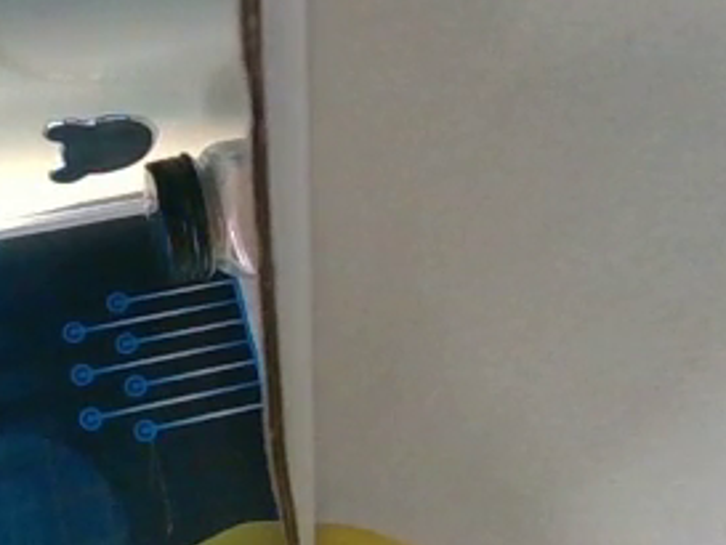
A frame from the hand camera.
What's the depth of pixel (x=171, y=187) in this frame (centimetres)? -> 32.7 cm.
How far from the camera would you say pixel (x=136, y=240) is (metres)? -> 0.874 m.
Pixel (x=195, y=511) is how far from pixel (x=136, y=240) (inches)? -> 9.2 in.
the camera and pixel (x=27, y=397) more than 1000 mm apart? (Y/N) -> N.
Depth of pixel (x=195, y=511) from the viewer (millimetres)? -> 790 mm.
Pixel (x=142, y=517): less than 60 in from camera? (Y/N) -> Y.
